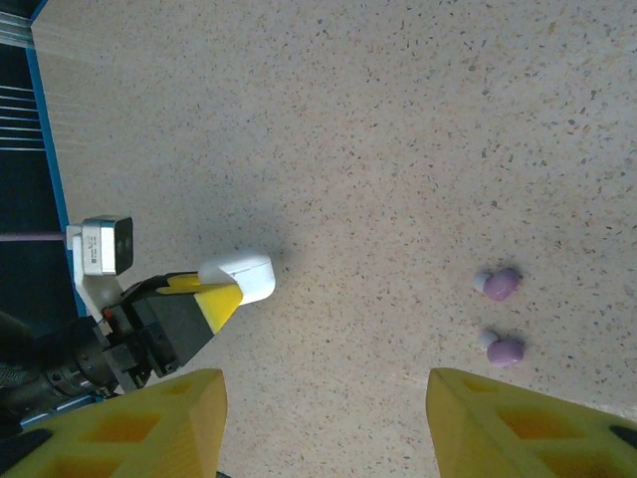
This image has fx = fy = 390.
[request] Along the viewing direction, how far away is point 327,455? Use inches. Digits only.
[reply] 14
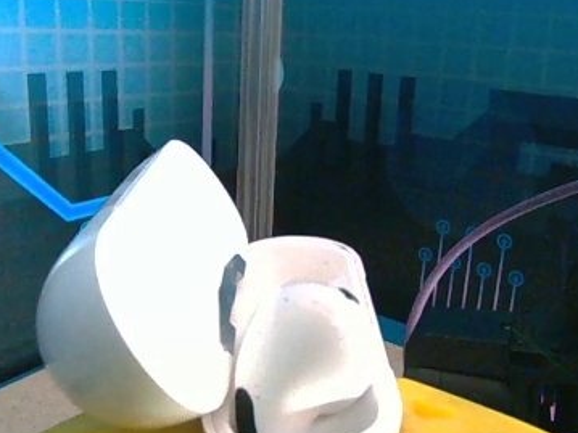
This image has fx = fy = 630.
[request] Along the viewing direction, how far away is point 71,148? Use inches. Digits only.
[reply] 25
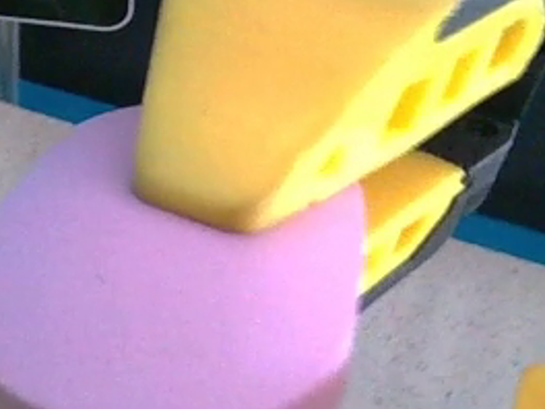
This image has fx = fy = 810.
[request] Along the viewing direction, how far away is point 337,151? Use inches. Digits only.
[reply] 4
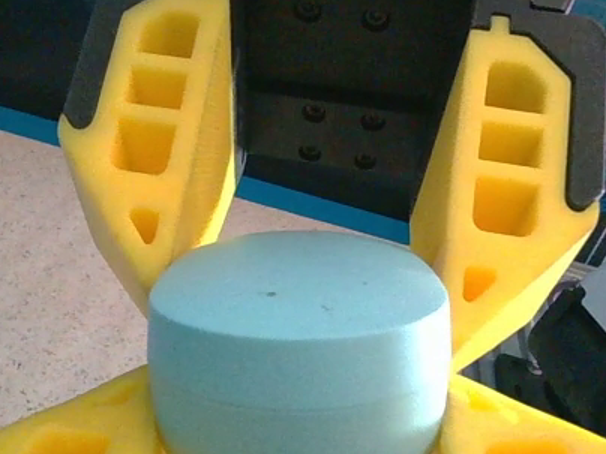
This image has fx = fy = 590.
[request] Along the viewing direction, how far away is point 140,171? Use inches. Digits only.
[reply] 4
